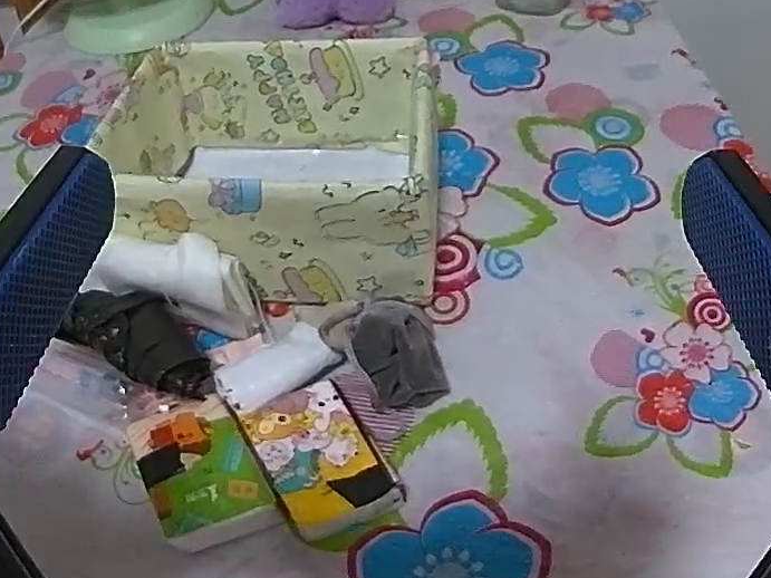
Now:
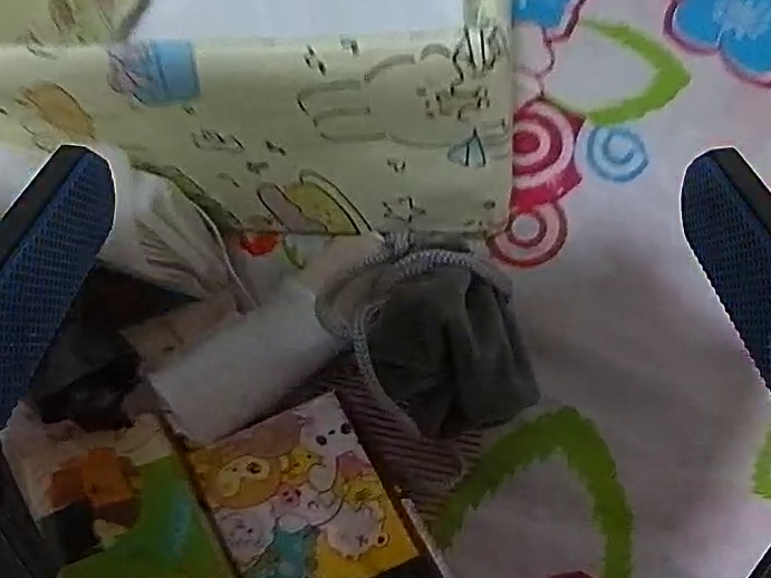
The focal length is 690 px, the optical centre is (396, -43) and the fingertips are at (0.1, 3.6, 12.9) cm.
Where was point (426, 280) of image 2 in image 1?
[382, 311]
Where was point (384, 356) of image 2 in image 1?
[360, 346]
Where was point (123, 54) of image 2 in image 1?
[218, 183]
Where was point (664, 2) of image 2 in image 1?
[545, 173]
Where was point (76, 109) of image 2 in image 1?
[182, 216]
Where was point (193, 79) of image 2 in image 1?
[258, 200]
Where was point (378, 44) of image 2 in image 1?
[362, 184]
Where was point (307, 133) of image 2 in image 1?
[318, 233]
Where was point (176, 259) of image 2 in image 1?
[238, 308]
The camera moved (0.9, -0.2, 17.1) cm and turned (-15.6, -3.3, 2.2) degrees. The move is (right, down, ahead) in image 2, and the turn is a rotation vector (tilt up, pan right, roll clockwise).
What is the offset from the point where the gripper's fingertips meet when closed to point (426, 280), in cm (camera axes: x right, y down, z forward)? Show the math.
In image 1: (382, 311)
Lens distortion: too large to triangulate
Depth ≈ 17.0 cm
Right of the camera ≈ 0.8 cm
Down from the camera ≈ 8.6 cm
From the fingertips = (right, down, depth) - fingertips = (0.8, 8.6, 17.0) - (0.1, 3.6, 12.9) = (0.7, 5.0, 4.1) cm
Between the fingers? no
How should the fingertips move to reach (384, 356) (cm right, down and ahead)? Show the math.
In image 1: (360, 346)
Lens distortion: too large to triangulate
Depth ≈ 15.4 cm
Right of the camera ≈ -0.3 cm
Down from the camera ≈ 10.1 cm
From the fingertips = (right, down, depth) - fingertips = (-0.3, 10.1, 15.4) - (0.1, 3.6, 12.9) = (-0.4, 6.5, 2.5) cm
Between the fingers? no
